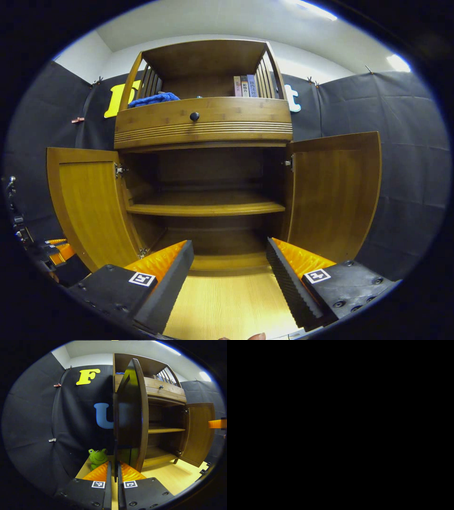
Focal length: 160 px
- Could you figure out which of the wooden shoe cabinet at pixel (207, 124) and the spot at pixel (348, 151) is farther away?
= wooden shoe cabinet at pixel (207, 124)
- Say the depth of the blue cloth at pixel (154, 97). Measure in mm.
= 429
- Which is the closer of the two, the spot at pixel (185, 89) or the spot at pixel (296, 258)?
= spot at pixel (296, 258)
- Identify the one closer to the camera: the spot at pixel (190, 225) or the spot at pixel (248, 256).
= spot at pixel (248, 256)
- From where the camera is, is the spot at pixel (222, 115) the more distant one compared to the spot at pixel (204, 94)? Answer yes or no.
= No.
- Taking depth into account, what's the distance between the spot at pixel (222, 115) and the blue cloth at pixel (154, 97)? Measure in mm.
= 262
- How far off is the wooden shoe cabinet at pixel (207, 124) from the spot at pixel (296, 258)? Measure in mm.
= 404
